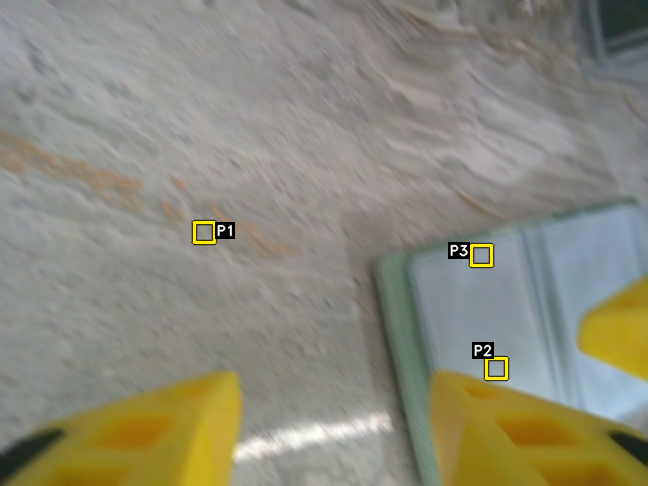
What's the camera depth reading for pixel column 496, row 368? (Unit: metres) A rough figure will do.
The camera is separated from pixel column 496, row 368 by 0.16 m.
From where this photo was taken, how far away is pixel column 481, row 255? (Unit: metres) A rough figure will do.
The depth at pixel column 481, row 255 is 0.17 m.
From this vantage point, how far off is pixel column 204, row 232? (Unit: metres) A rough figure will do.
Looking through the camera, pixel column 204, row 232 is about 0.13 m away.
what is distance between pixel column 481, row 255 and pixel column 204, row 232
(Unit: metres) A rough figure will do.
Straight-line distance, pixel column 481, row 255 to pixel column 204, row 232: 0.11 m.
